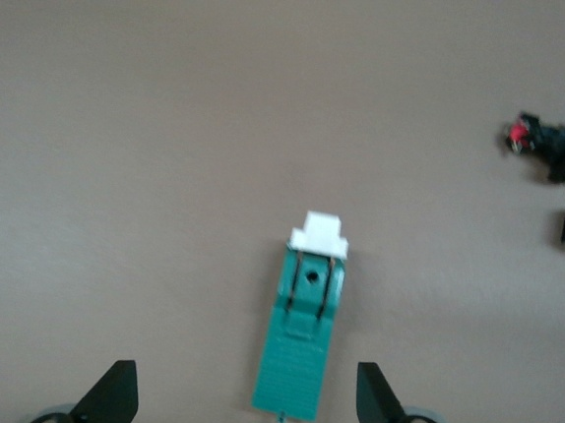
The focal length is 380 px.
The span of the load switch at column 306, row 345 along its longest direction is 14.1 centimetres.
The load switch at column 306, row 345 measures 4.3 centimetres across.
